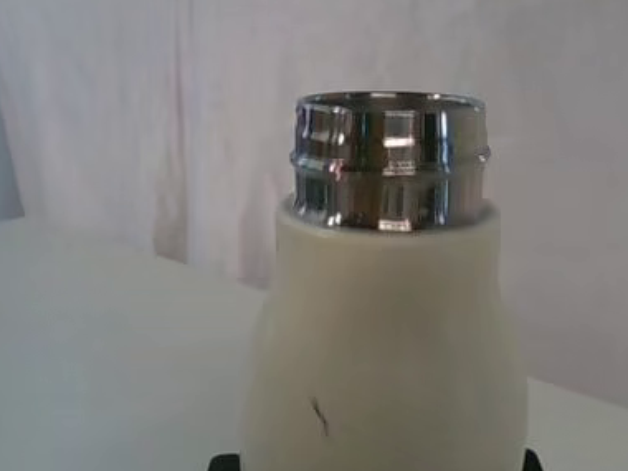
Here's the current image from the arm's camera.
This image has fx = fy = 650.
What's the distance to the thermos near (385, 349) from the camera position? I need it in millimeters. 124
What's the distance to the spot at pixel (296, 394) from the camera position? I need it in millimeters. 133
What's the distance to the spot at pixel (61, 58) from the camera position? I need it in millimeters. 805
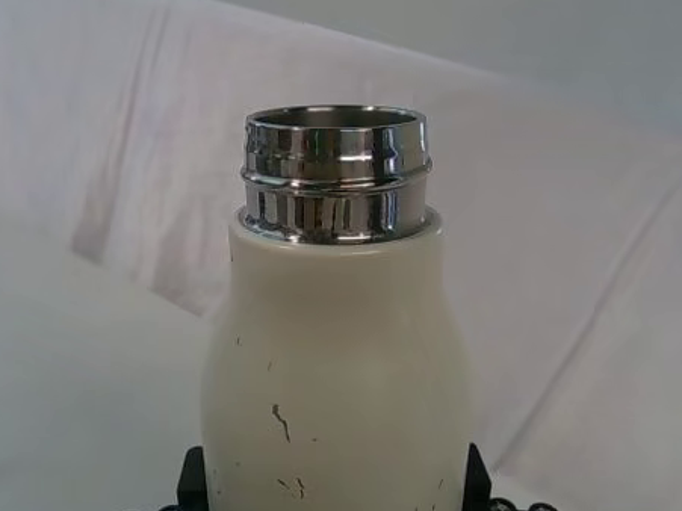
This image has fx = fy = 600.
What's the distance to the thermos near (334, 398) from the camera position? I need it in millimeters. 126
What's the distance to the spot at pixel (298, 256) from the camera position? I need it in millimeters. 121
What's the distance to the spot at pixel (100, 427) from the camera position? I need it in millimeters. 399
